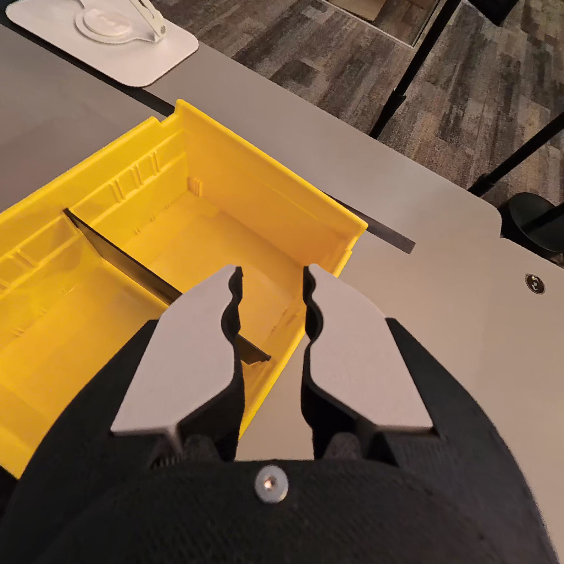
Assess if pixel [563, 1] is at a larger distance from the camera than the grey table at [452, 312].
Yes

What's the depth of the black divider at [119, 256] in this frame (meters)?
0.237 m

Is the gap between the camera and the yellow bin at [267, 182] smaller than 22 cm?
No

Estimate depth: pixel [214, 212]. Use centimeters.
34.4 cm

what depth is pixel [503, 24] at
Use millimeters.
2690 mm

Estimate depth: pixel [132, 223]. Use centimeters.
29.5 cm

